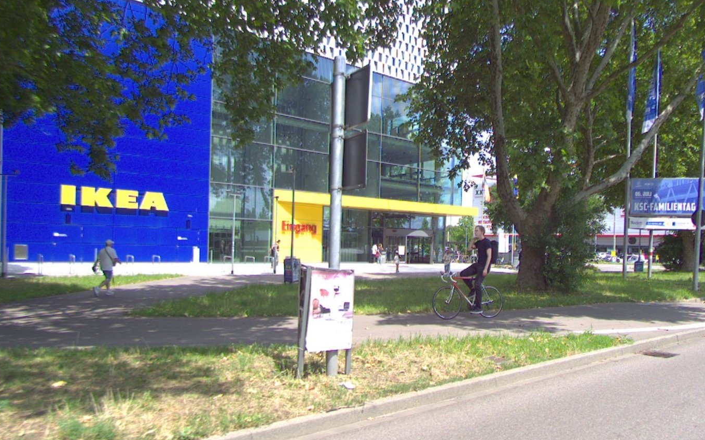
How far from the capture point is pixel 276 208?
1460 inches

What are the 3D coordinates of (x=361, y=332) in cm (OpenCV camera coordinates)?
(16, 187, 881)

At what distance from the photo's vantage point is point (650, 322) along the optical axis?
980 cm

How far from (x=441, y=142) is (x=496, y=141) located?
6.79 ft

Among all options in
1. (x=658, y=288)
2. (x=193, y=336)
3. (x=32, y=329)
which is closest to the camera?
(x=193, y=336)

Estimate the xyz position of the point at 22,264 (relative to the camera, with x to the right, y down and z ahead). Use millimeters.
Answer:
(-17279, 2276, 27818)

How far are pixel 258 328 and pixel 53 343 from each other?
3183mm

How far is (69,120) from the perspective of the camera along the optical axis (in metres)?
15.5

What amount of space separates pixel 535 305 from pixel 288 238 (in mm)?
27136

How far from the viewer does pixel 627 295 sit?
13955 millimetres

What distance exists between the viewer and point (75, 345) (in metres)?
7.36

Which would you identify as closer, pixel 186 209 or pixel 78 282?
pixel 78 282

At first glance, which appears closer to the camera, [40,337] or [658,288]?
[40,337]

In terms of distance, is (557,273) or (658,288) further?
(658,288)

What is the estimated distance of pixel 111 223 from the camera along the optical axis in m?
30.8

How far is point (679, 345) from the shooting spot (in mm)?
7943

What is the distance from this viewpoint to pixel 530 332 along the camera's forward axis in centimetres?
829

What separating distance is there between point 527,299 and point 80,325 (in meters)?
10.1

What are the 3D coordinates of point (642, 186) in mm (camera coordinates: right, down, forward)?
(12426, -1394, 21584)

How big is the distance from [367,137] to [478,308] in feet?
20.2

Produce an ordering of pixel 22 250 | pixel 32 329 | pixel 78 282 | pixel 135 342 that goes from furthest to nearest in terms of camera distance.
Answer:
1. pixel 22 250
2. pixel 78 282
3. pixel 32 329
4. pixel 135 342

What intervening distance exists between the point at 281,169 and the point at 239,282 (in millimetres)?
33333

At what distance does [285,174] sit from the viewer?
5486 centimetres
